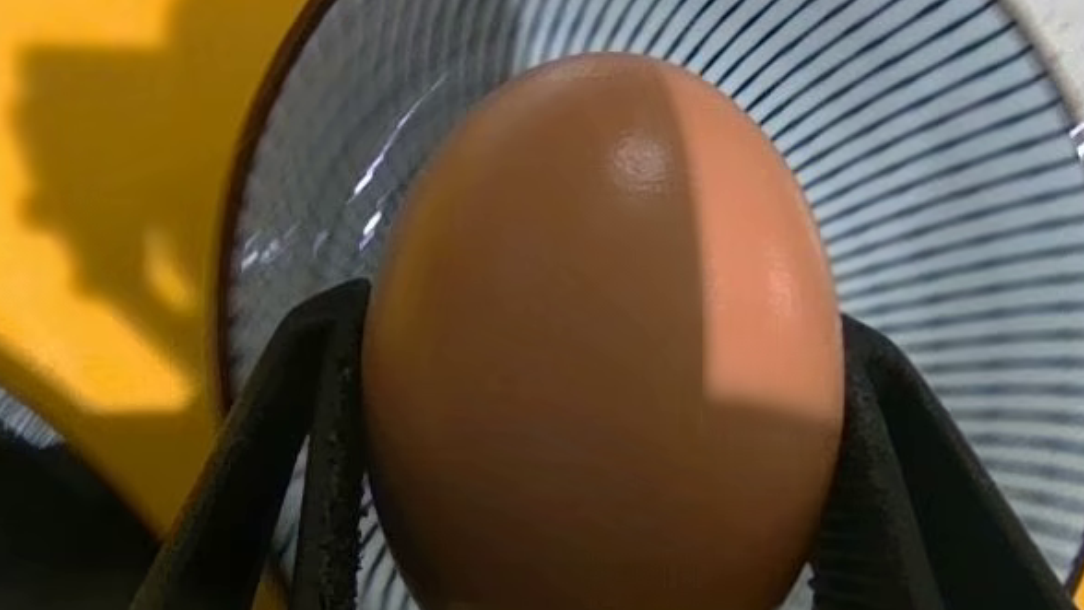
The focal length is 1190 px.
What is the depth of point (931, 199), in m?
0.151
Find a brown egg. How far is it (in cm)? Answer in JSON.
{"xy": [601, 375], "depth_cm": 9.2}
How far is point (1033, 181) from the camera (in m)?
0.146
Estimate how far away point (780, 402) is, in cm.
9.3
